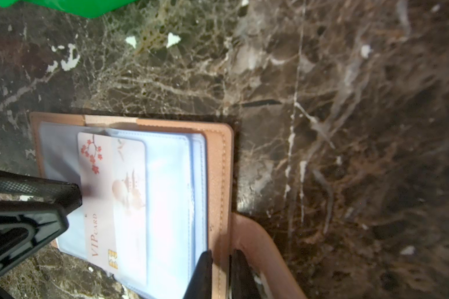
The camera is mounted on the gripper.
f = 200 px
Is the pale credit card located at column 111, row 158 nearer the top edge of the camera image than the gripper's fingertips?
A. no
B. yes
B
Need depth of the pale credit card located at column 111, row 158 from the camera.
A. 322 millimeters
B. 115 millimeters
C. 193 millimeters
B
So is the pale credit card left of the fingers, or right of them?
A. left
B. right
A
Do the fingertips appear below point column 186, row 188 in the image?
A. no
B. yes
B
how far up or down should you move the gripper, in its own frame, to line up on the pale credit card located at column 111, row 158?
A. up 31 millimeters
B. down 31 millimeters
A
